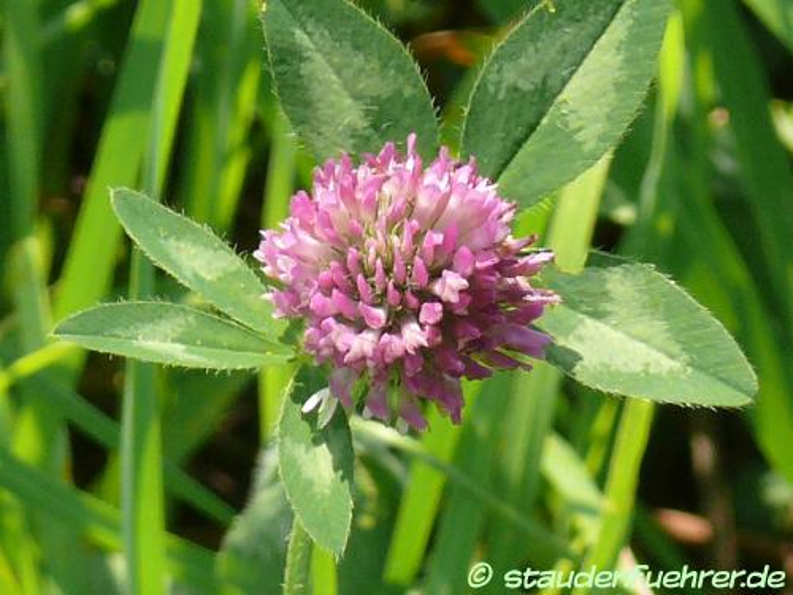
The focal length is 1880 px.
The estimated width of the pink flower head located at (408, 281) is 2.7cm.
